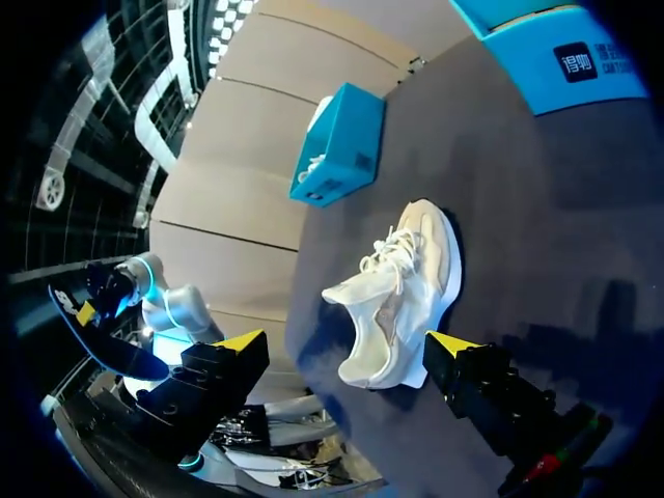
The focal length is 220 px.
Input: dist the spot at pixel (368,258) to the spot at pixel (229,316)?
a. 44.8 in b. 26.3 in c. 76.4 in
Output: c
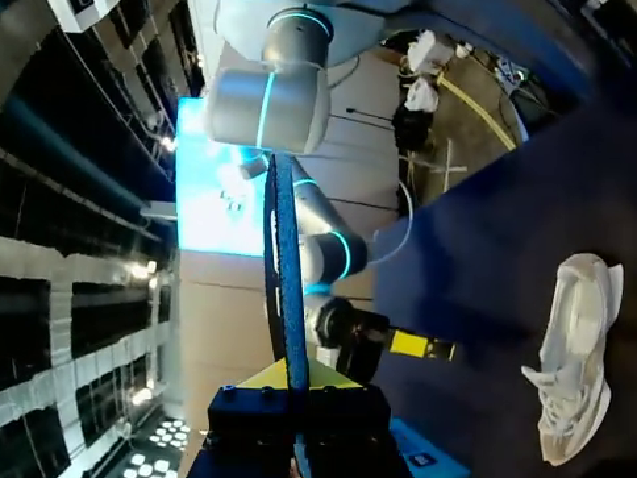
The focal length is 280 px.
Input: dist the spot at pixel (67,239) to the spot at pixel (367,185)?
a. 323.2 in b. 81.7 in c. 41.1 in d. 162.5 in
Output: d
